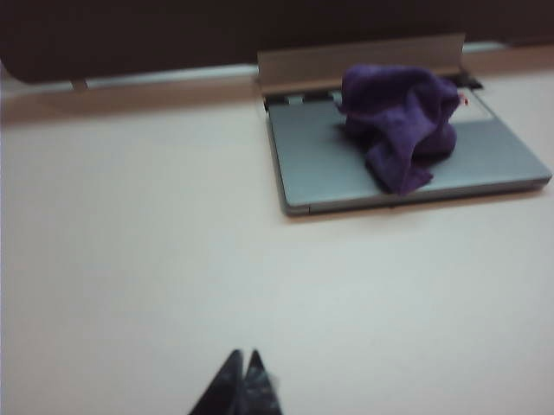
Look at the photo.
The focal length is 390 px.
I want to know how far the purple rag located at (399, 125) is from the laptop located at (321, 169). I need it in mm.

108

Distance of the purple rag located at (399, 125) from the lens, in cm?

43

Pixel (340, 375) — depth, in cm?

33

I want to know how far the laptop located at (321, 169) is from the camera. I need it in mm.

492

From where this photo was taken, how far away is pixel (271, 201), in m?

0.48

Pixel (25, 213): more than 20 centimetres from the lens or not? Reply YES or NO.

YES

